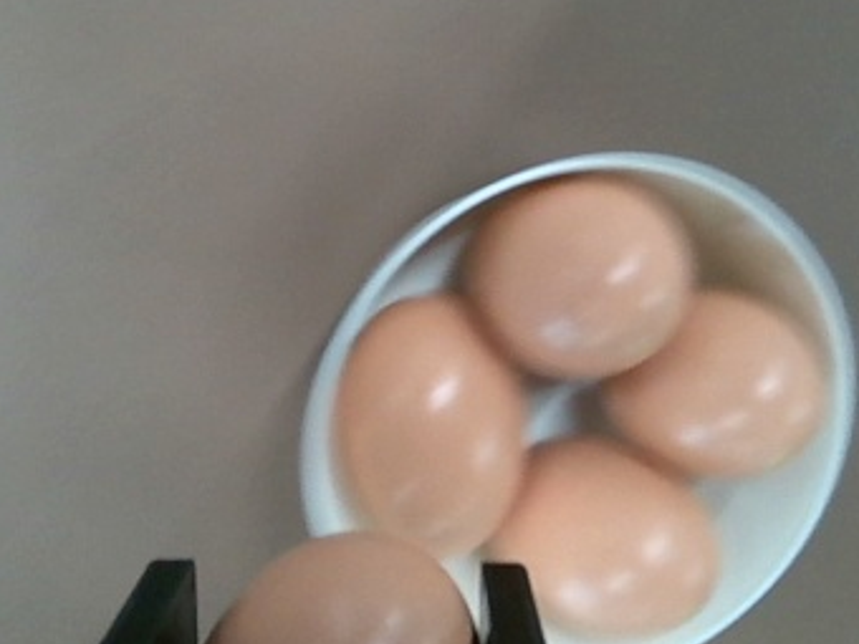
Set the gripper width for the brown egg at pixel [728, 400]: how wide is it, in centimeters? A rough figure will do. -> around 4 centimeters
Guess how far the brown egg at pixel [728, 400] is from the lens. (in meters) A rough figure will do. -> around 0.20 meters
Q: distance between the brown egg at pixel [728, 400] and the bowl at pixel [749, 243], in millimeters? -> around 35 millimeters
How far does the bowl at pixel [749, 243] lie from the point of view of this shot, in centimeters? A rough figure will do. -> around 21 centimeters
